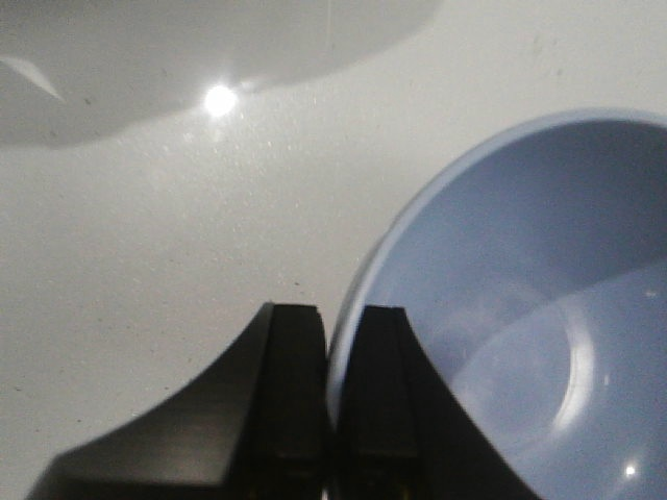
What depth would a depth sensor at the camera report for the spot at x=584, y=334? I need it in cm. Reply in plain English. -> As far as I can tell, the spot at x=584, y=334 is 16.5 cm from the camera.
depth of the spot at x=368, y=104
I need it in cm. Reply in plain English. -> The spot at x=368, y=104 lies at roughly 26.5 cm from the camera.
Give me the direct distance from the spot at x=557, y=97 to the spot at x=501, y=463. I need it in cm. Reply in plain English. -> The estimated distance from the spot at x=501, y=463 to the spot at x=557, y=97 is 23.5 cm.
